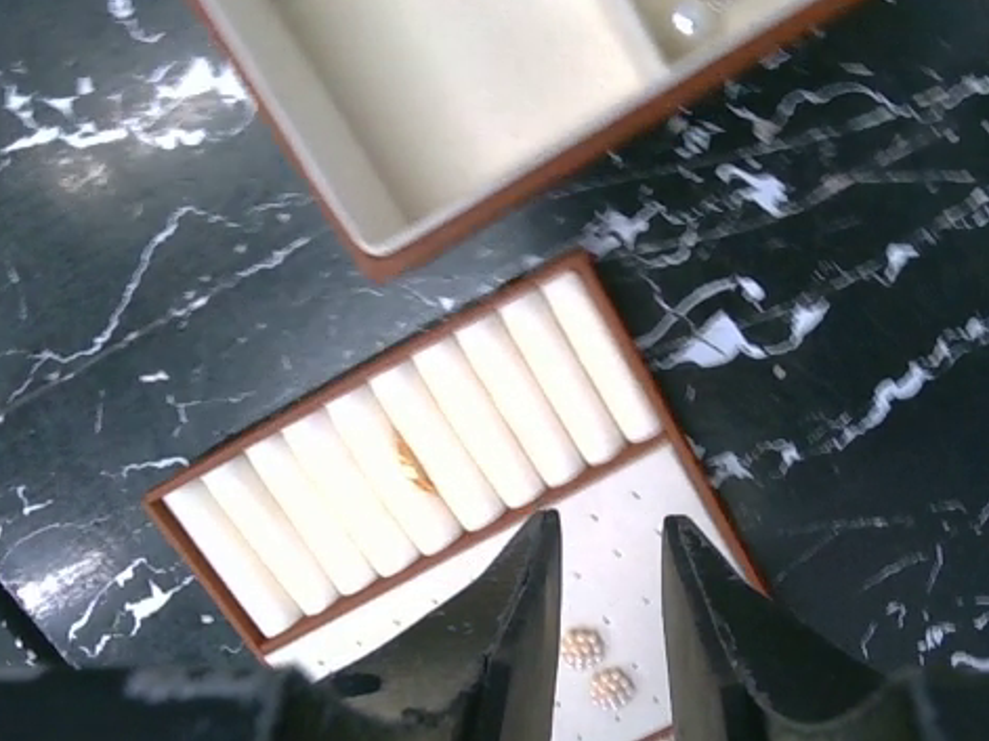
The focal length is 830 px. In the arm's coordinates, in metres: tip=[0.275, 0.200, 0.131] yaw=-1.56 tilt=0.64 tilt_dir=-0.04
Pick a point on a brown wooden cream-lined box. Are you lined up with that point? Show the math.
Brown wooden cream-lined box: at (439, 61)
Where the gripper would land if lowered vertically: (600, 408)
Offset right in the picture ~ -0.045 m
Offset up in the picture ~ 0.100 m
Picture right, in the arm's axes = (cos(yaw), sin(yaw)) = (cos(-1.56), sin(-1.56)) = (0.011, -1.000)
Picture up, in the arm's axes = (-sin(yaw), cos(yaw)) = (1.000, 0.011)
Move = offset right * picture right + offset up * picture up = -0.045 * (0.011, -1.000) + 0.100 * (1.000, 0.011) = (0.100, 0.046) m
Goal = tip + move = (0.275, 0.200) + (0.100, 0.046) = (0.375, 0.246) m
Length of the move = sqrt(0.100**2 + 0.046**2) = 0.110 m
Lined up (within 0.02 m)? 0.110 >= 0.02, so no
